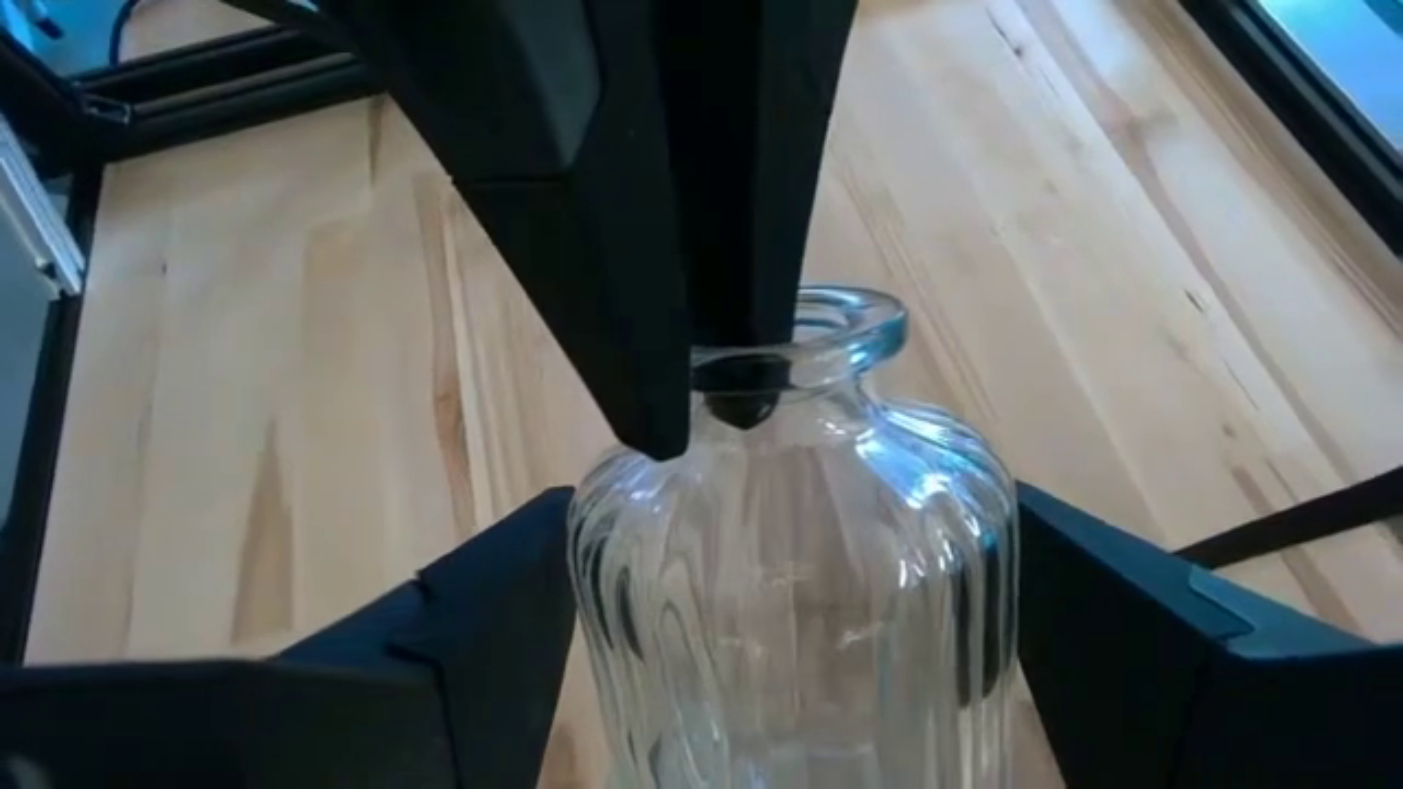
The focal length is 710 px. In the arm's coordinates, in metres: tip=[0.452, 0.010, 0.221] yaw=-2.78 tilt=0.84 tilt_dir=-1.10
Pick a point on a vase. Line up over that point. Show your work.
Vase: at (790, 546)
Where the gripper would land: (784, 514)
Offset right in the image ≈ 0.001 m
Offset up in the image ≈ -0.012 m
Image right, in the arm's axes = (cos(yaw), sin(yaw)) = (cos(-2.78), sin(-2.78)) = (-0.935, -0.354)
Image up, in the arm's axes = (-sin(yaw), cos(yaw)) = (0.354, -0.935)
Move = offset right · image right + offset up · image up = 0.001 · (-0.935, -0.354) + (-0.012) · (0.354, -0.935) = (-0.005, 0.011) m
Target = tip + move = (0.452, 0.010) + (-0.005, 0.011) = (0.447, 0.021) m
Length of the move = √((-0.005)² + 0.011²) = 0.012 m
Lined up before moving (within 0.02 m)? 0.012 < 0.02, so yes
